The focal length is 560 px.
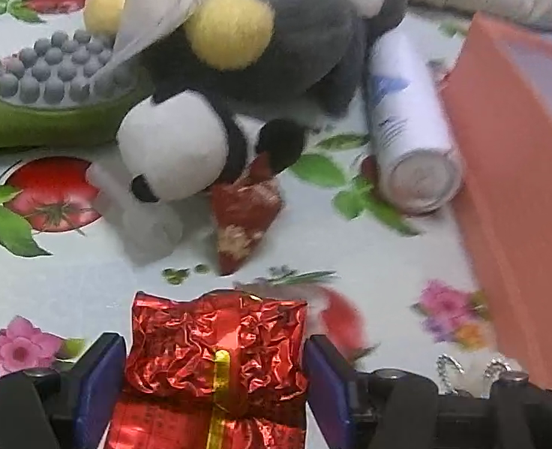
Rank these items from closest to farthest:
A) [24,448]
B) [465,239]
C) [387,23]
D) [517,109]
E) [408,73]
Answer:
[24,448], [517,109], [465,239], [408,73], [387,23]

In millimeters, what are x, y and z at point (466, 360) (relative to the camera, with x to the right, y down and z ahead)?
(117, 82, 321)

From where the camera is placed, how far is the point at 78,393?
0.338 feet

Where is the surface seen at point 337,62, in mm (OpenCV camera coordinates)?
(49, -124, 420)

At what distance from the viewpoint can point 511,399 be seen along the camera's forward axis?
0.310 feet

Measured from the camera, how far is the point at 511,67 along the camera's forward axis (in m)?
0.366

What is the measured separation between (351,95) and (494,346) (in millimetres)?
244

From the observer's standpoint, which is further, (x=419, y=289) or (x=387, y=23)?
(x=387, y=23)

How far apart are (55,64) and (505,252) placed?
325 millimetres

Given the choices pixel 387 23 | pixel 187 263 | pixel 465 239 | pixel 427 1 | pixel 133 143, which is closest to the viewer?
pixel 133 143

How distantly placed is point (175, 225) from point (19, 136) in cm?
12.3

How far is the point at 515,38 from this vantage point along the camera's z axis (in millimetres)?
432

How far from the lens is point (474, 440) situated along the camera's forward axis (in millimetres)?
94

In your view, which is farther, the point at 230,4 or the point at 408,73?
the point at 408,73

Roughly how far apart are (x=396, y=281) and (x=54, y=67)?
267 mm

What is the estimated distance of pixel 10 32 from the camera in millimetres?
436

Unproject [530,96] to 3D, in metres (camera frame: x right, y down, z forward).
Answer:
(0.170, -0.083, 0.337)

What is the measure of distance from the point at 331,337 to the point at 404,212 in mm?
140

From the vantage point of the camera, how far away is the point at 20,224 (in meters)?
0.308

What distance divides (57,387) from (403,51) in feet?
1.481

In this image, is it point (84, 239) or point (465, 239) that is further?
point (465, 239)

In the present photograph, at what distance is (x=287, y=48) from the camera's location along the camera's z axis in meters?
0.355

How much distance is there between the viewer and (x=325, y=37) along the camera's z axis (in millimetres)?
372
